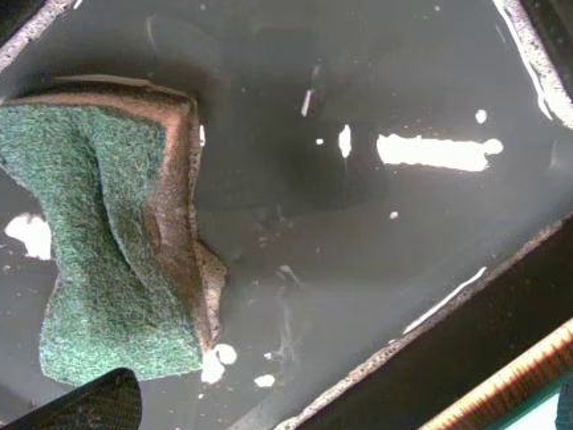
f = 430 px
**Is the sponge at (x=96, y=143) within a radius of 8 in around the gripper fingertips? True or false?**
true

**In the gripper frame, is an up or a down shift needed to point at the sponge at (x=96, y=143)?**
up

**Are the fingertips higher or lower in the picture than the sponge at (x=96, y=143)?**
lower

